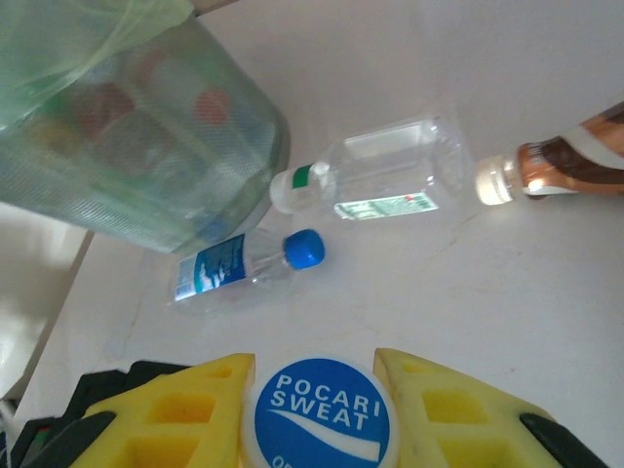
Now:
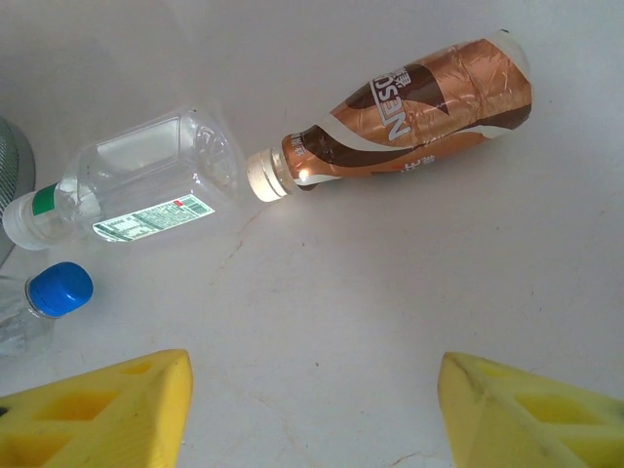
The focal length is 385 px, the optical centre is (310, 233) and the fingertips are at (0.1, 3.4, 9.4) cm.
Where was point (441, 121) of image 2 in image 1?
out of view
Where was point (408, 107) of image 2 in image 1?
out of view
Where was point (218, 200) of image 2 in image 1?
[442, 198]
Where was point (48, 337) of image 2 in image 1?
[287, 282]
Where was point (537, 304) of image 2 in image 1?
out of view
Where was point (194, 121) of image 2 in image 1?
[435, 126]
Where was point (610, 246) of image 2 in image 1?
out of view
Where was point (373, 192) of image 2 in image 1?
[615, 210]
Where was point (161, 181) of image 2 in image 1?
[398, 177]
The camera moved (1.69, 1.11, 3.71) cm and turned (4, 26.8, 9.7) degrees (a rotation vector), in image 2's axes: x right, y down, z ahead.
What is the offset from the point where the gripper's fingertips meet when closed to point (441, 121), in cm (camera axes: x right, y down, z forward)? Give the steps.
In image 1: out of view, so can't triangulate
Estimated depth ≈ 20.0 cm
Right of the camera = (x − centre x) × depth ÷ focal length = (441 − 310) × 20.0 ÷ 385 = 6.8 cm
Down from the camera = (y − centre y) × depth ÷ focal length = (121 − 233) × 20.0 ÷ 385 = -5.8 cm
Offset = (right, down, depth) − fingertips = (6.8, -5.8, 20.0) − (0.1, 3.4, 9.4) = (6.7, -9.2, 10.6) cm
Is that point where the fingertips would close? no
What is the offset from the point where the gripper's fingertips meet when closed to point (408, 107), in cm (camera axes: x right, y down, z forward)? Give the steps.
In image 1: out of view, so can't triangulate
Estimated depth ≈ 20.0 cm
Right of the camera = (x − centre x) × depth ÷ focal length = (408 − 310) × 20.0 ÷ 385 = 5.1 cm
Down from the camera = (y − centre y) × depth ÷ focal length = (107 − 233) × 20.0 ÷ 385 = -6.5 cm
Offset = (right, down, depth) − fingertips = (5.1, -6.5, 20.0) − (0.1, 3.4, 9.4) = (5.0, -9.9, 10.6) cm
Is that point where the fingertips would close? no
